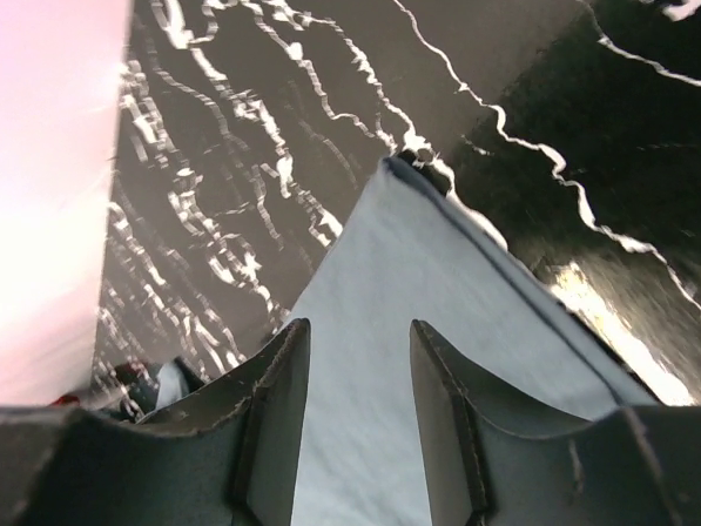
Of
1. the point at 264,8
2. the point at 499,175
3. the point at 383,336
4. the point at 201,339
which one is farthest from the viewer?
the point at 201,339

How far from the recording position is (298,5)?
0.623 feet

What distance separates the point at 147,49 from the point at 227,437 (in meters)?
0.28

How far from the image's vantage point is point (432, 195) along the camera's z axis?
181mm

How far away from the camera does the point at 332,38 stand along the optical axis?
7.27 inches

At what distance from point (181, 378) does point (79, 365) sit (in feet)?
1.14

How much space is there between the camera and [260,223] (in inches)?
10.59

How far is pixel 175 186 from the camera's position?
0.32m

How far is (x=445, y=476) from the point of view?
8.9 centimetres

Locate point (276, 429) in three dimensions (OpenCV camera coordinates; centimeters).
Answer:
(-1.5, 3.4, 9.5)

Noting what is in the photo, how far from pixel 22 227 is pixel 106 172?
0.08 m

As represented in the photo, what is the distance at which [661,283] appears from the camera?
137mm

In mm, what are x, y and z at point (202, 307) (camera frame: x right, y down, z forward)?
(-117, 35, 368)

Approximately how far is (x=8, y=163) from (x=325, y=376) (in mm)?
255

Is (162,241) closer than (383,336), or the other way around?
(383,336)

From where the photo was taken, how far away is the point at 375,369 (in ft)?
0.82

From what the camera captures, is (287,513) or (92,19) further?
(92,19)

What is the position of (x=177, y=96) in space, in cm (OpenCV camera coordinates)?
(-10.2, -9.8, 27.5)

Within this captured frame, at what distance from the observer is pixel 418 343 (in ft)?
0.42

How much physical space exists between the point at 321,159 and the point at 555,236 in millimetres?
111

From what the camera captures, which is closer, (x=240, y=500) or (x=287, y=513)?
(x=240, y=500)

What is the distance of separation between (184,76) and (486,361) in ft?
0.73

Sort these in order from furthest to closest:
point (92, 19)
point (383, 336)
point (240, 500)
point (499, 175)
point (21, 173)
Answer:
1. point (21, 173)
2. point (92, 19)
3. point (383, 336)
4. point (499, 175)
5. point (240, 500)
